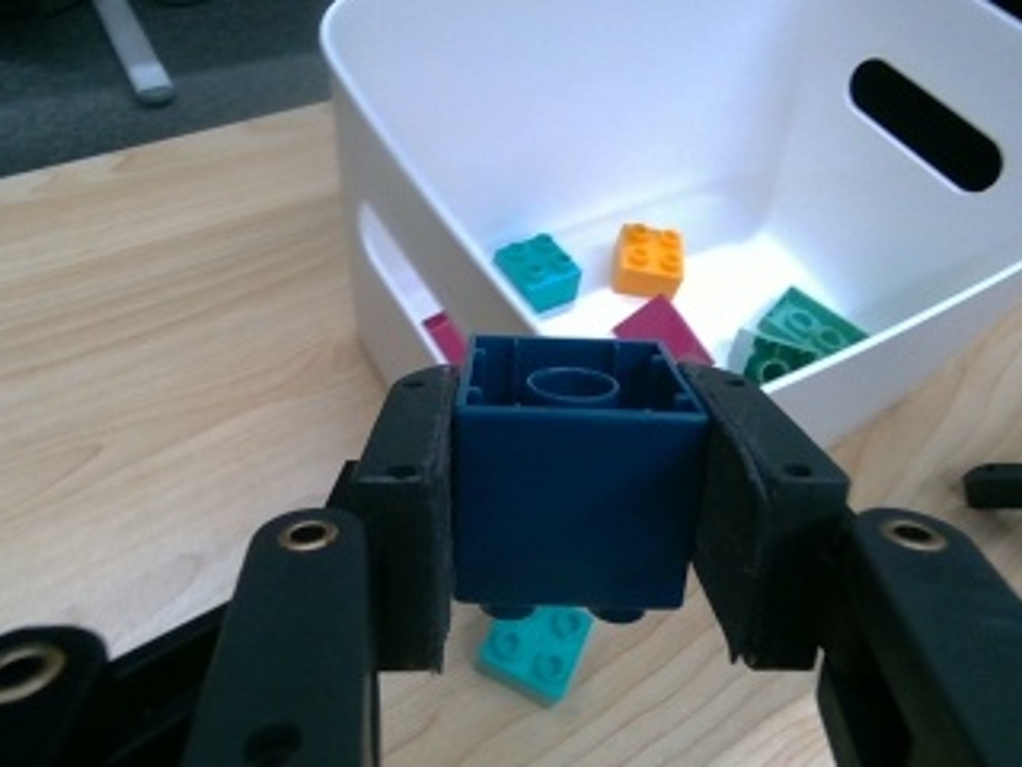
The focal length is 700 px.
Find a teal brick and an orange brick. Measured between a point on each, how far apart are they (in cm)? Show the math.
Teal brick: at (538, 273), depth ≈ 32.6 cm
Orange brick: at (649, 257), depth ≈ 34.7 cm
Offset across the image ≈ 5.8 cm
Depth offset = 34.7 - 32.6 = 2.1 cm
Straight-line distance = sqrt(offset across the image^2 + depth offset^2) = sqrt(5.8^2 + 2.1^2) = 6.2 cm
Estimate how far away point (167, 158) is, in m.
0.37
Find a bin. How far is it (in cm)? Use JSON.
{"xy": [372, 123], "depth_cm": 18.0}
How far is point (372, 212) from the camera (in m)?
0.23
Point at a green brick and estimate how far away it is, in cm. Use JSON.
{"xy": [796, 330], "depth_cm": 34.1}
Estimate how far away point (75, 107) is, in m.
1.34
